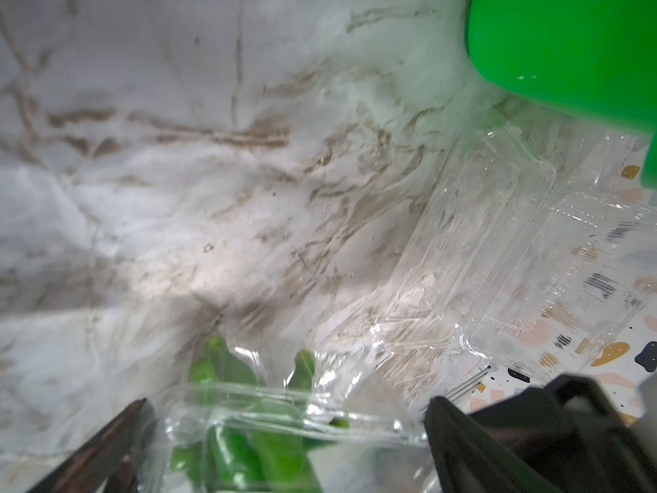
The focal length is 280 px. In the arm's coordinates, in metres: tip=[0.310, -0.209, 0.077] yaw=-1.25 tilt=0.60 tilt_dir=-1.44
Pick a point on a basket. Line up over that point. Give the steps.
Basket: pixel (565, 55)
Spot straight below the gripper: (225, 304)
Offset right in the picture ≈ 0.130 m
Offset up in the picture ≈ 0.097 m
Picture right, in the arm's axes = (cos(yaw), sin(yaw)) = (cos(-1.25), sin(-1.25)) = (0.315, -0.949)
Picture up, in the arm's axes = (-sin(yaw), cos(yaw)) = (0.949, 0.315)
Move = offset right × picture right + offset up × picture up = 0.130 × (0.315, -0.949) + 0.097 × (0.949, 0.315) = (0.133, -0.093) m
Target = tip + move = (0.310, -0.209) + (0.133, -0.093) = (0.443, -0.302) m
Length of the move = √(0.133² + (-0.093)²) = 0.162 m
Already lined up (within 0.02 m)? 0.162 ≥ 0.02, so no
